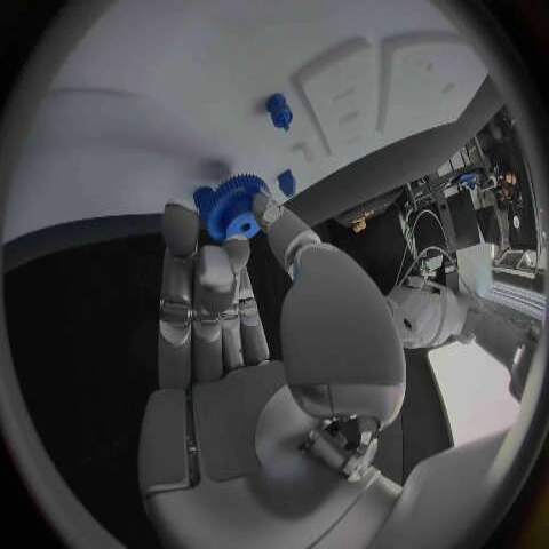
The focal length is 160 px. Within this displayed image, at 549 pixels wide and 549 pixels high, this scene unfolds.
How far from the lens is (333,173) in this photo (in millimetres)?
225

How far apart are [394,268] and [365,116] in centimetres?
269.6

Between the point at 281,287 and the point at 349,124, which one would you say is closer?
the point at 349,124

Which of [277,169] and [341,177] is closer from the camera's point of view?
[277,169]

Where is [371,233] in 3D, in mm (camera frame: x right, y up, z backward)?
(1663, 519, -2183)

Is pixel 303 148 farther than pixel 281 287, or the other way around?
pixel 281 287

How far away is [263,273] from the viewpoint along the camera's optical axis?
931mm

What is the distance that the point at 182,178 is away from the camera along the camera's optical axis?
11.3cm

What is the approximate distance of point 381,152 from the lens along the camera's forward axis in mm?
178

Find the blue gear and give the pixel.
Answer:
(232, 207)

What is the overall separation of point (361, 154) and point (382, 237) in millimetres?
2553

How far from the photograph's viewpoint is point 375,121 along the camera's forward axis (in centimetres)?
10.5

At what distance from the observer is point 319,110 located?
0.087m

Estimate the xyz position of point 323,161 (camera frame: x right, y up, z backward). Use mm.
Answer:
(68, 114, -171)

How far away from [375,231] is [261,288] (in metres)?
2.238

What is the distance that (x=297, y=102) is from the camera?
0.082 metres

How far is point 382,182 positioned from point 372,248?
234.5 cm

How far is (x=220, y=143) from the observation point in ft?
0.320
